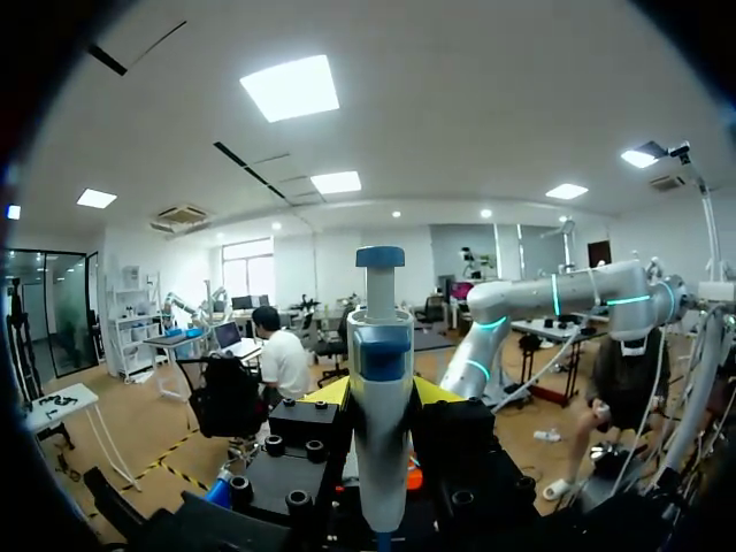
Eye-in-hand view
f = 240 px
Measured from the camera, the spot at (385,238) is 5.32 m away.
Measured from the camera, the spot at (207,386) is 1.12 m away.
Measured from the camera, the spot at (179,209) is 2.65 m away.
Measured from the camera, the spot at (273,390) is 1.62 m away.
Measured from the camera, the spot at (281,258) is 5.18 m away.
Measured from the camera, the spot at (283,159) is 2.18 m away.
